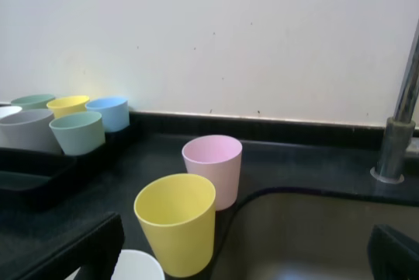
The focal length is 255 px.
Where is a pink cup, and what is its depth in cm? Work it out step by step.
Pixel: (213, 168)
Endpoints: (187, 169), (239, 174)
Size in the image = √((239 − 187)² + (174 − 169)²) = 52 px
Actual size ≈ 6.6 cm
Depth = focal length × actual size / size in the image = 255 × 6.6 / 52 = 32.4 cm
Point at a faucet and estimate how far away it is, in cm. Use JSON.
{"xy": [409, 92], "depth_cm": 33.1}
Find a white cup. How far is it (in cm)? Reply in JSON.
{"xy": [138, 266], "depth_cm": 26.0}
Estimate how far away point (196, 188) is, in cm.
27.8
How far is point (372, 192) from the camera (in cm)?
36.1
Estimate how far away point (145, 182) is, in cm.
39.9
